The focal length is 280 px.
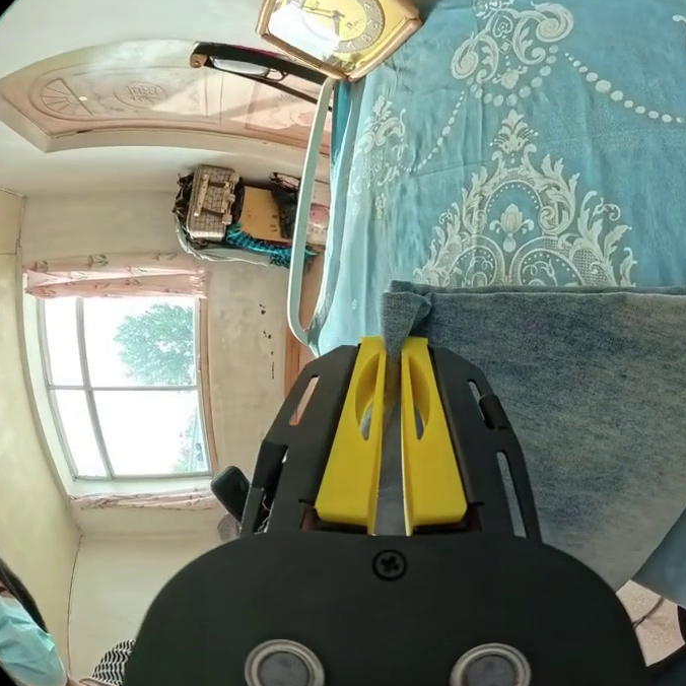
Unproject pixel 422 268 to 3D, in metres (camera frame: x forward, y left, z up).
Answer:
(0.463, -0.134, 0.128)

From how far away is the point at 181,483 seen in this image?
3.253m

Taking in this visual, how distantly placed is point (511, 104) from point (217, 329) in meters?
3.084

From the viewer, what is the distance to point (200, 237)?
2027mm

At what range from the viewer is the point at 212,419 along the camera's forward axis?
308.5 centimetres

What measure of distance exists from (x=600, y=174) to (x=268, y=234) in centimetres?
234.4

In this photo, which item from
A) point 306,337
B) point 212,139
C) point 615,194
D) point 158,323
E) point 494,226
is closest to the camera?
point 615,194

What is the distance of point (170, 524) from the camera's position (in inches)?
117.32

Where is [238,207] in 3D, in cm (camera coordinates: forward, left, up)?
(205.7, 84.9, 105.2)

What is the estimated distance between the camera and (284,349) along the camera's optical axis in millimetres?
3265

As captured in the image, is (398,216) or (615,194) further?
(398,216)

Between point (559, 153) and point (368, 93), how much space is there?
0.670 metres

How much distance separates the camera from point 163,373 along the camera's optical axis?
9.782 feet

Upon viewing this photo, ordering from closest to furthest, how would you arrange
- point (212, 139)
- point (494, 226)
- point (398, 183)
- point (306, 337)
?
point (494, 226) → point (398, 183) → point (306, 337) → point (212, 139)

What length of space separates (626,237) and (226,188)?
230.6cm

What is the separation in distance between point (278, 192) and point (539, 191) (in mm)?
2309

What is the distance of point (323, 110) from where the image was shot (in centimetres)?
73.3

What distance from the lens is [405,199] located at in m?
0.503

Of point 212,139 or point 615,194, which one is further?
point 212,139

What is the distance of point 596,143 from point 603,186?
0.182 feet

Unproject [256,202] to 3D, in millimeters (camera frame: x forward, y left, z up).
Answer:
(2130, 736, 1126)

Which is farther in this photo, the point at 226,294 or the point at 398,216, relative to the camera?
the point at 226,294

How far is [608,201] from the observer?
0.182 m
